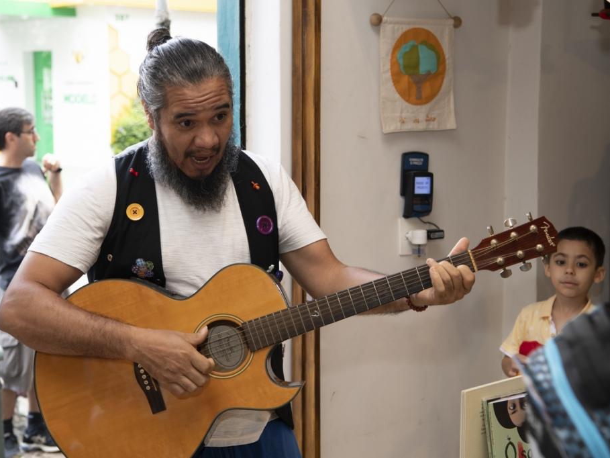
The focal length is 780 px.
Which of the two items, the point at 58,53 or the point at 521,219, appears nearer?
the point at 521,219

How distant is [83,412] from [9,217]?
237 centimetres

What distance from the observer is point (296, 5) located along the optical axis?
8.57 ft

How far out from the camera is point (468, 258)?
185 centimetres

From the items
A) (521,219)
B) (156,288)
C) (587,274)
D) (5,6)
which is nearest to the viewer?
(156,288)

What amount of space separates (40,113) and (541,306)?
285cm

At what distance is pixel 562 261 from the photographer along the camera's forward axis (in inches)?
106

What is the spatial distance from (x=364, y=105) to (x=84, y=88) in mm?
1920

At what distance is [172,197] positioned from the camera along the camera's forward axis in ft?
6.39

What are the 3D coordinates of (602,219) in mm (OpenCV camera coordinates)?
(1291, -42, 3377)

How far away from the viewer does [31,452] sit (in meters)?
4.07

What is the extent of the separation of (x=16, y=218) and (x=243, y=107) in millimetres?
1767

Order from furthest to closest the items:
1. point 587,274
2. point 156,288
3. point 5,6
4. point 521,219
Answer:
point 5,6 > point 521,219 > point 587,274 > point 156,288

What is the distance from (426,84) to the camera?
2.95 m

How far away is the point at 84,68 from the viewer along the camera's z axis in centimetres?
415

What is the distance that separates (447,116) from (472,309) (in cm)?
80

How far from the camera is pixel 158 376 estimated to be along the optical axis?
184 centimetres

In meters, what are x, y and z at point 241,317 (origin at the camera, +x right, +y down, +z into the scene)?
(-0.15, 0.21, 1.89)

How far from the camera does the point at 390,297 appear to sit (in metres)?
1.86

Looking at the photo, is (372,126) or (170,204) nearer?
(170,204)

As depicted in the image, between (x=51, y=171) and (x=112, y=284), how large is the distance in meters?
2.54

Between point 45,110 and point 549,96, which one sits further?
point 45,110

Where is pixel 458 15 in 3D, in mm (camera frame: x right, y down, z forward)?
(596, -832, 3036)
